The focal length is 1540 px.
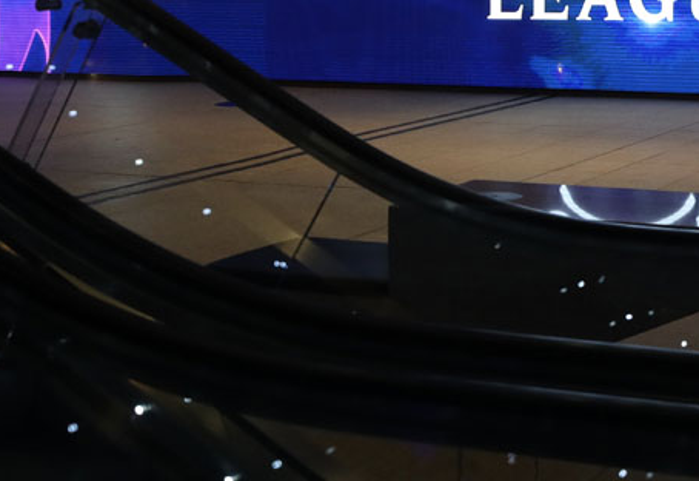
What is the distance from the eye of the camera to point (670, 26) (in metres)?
13.0

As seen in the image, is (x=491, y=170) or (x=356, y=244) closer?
(x=356, y=244)

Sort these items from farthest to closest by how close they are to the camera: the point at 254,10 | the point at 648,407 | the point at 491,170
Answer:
1. the point at 254,10
2. the point at 491,170
3. the point at 648,407

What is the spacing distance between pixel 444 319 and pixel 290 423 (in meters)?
2.85

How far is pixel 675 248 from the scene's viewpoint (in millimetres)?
4920

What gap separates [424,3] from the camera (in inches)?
546

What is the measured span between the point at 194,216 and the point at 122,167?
3.05 ft

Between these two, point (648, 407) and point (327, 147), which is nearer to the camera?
point (648, 407)

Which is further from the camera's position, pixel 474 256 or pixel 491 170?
pixel 491 170

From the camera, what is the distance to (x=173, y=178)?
6.42 metres

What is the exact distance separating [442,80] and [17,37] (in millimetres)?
8161

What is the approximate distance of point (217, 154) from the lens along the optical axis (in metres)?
5.13

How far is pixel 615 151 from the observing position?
9993mm

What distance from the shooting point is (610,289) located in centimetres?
509

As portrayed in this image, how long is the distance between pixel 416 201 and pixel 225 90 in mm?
765

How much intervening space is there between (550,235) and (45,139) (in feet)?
6.10

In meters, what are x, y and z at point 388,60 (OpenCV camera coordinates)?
(0.36, -1.65, 14.16)

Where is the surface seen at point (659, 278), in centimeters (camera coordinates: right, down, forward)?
(100, 12, 500)

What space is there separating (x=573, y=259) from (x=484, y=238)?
318mm

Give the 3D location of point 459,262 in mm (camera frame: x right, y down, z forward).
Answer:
(380, 76, 5339)

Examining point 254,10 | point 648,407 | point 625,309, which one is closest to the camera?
point 648,407

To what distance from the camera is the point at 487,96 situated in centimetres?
1355

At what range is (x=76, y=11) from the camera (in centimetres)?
540
